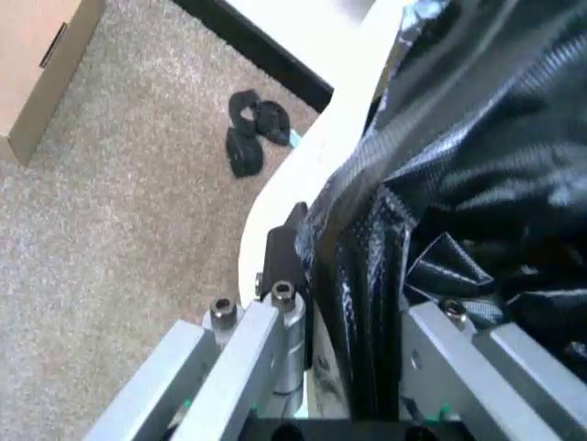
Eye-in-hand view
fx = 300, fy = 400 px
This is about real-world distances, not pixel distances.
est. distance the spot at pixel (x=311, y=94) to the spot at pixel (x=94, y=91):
335mm.
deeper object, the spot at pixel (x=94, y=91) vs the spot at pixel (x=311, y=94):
The spot at pixel (x=311, y=94).
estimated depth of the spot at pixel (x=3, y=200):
303mm.
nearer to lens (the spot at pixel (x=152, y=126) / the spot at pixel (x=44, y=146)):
The spot at pixel (x=44, y=146).
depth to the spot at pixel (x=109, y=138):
374mm.
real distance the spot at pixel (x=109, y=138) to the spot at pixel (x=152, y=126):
55mm.
